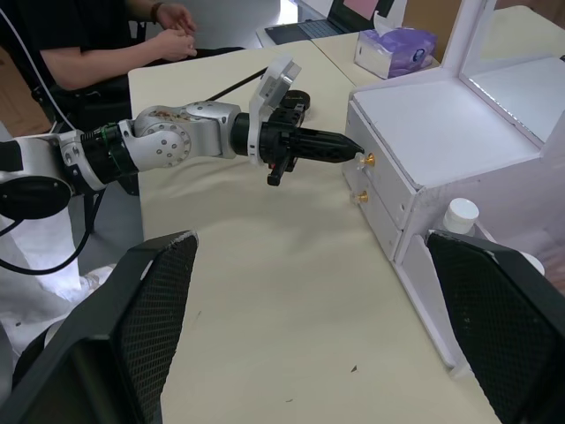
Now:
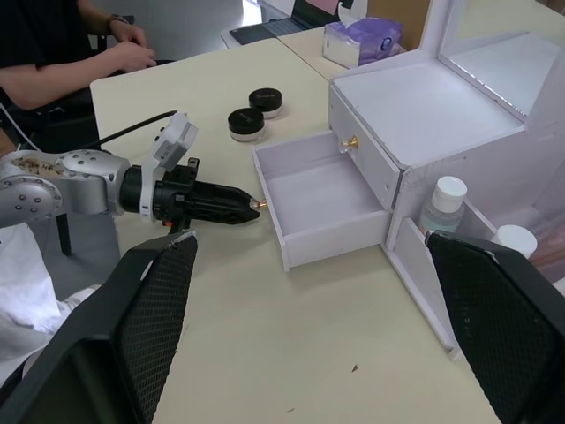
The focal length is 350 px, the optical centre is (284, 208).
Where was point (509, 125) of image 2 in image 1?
[526, 151]
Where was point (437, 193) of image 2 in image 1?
[449, 215]
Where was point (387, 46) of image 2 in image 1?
[420, 57]
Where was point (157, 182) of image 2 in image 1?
moved
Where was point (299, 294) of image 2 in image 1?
[306, 295]
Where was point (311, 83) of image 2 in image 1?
[339, 89]
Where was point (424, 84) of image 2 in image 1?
[448, 104]
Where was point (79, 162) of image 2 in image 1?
moved
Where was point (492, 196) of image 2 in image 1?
[505, 220]
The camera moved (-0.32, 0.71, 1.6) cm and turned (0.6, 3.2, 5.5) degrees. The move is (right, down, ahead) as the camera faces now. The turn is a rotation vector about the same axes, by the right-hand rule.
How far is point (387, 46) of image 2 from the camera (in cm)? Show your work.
Match in image 1: (420, 57)
Lens distortion: small
With the camera's turn undone = (420, 57) rotated by (-0.6, -3.2, -5.5) degrees = (383, 53)
Disparity in y = 53 − 46 = 7 px, too small to triangulate
Depth by eye ≈ 65.0 cm
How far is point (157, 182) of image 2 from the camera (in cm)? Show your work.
Match in image 1: it moved, so can't triangulate
Depth by eye ≈ 34.0 cm
